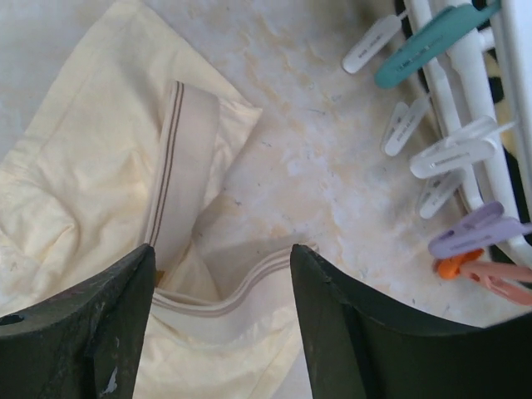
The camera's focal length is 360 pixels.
**In the camera view, is neither 'the gripper is right of the lilac clip at pixel <485, 228>' nor 'the lilac clip at pixel <485, 228> is left of the gripper' false?**
No.

**Bucketing x into two bins where bin 0 is the left half, which does the lilac clip at pixel <485, 228> fall in, column 0 or column 1?**
Column 1.

**To move the small clip at pixel <468, 147> away from the middle of the image, do I slide it left or right?**
Right.

